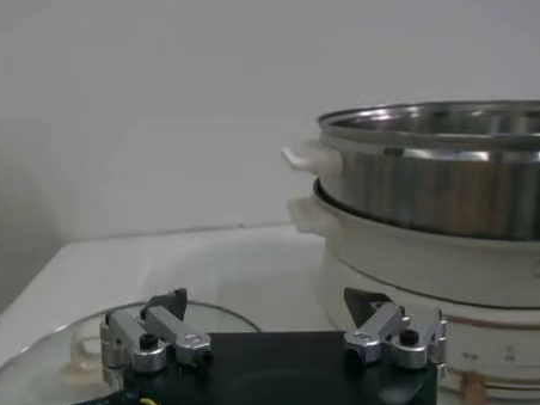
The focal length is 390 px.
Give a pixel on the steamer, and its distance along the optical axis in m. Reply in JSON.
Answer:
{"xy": [482, 171], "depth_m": 0.269}

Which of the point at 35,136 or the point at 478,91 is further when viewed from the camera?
the point at 478,91

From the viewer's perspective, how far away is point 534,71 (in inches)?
28.34

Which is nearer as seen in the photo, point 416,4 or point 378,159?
point 378,159

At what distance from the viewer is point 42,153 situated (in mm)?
643

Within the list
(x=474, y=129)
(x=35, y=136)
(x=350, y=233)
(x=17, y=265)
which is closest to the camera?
(x=350, y=233)

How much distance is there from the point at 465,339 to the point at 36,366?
395mm

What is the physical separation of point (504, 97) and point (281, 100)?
1.337ft

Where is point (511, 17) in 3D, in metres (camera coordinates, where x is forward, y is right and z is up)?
(0.685, 0.409, 0.313)

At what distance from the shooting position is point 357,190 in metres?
0.33

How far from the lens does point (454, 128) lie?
0.51 metres

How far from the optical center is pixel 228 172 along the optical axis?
69.9cm

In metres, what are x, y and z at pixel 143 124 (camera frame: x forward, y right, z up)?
(0.653, -0.214, 0.131)

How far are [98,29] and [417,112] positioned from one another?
492 mm

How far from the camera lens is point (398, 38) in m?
0.67

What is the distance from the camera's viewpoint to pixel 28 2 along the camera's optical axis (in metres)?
0.57

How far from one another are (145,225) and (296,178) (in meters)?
0.29

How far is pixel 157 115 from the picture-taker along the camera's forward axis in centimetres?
65.1
